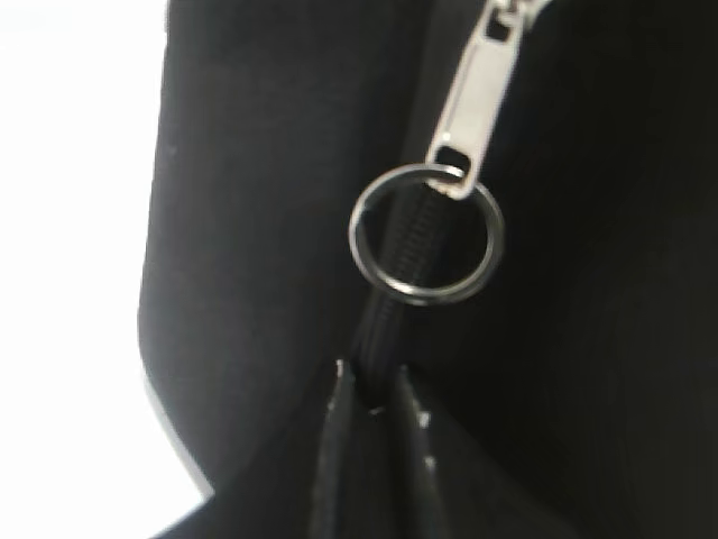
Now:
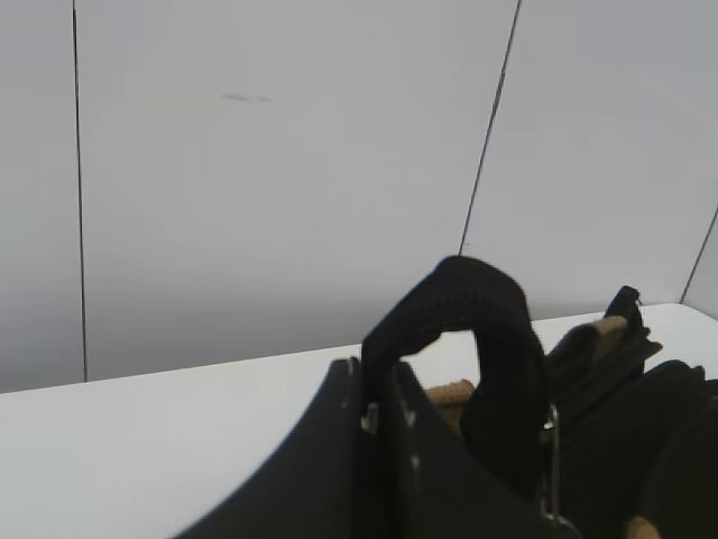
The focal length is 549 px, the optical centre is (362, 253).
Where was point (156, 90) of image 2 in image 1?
out of view
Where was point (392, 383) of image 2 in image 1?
on the gripper
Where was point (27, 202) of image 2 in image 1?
out of view
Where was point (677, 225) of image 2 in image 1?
out of view
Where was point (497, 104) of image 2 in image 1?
out of view
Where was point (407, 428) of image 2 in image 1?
on the gripper
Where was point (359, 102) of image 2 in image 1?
out of view
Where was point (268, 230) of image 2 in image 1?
out of view
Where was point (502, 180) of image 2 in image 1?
out of view
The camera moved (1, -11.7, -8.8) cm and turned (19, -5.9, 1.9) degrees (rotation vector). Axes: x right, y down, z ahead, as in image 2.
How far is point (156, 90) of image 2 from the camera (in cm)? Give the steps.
Match in image 1: out of view, so can't triangulate
Depth by eye ≈ 44.2 cm
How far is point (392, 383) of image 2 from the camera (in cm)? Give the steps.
Match in image 1: it moves with the camera, so can't triangulate
Depth by eye ≈ 10.4 cm
